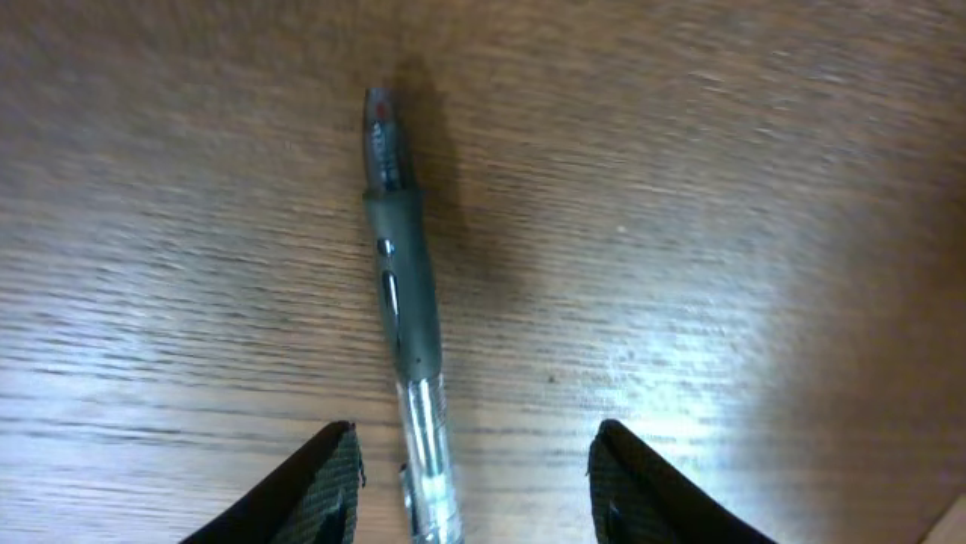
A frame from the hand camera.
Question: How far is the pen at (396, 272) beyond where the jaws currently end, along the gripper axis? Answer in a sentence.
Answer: To be level with the pen, the gripper must still advance 1.3 cm.

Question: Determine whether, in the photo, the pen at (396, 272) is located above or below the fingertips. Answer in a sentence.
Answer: In the photo, the pen at (396, 272) is above the fingertips.

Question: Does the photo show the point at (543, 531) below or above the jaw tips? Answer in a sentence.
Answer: In the photo, the point at (543, 531) is below the jaw tips.

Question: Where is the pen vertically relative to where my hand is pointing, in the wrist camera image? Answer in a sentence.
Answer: According to the wrist camera, the pen sits relative to the claw's center line at 3.1 cm up.

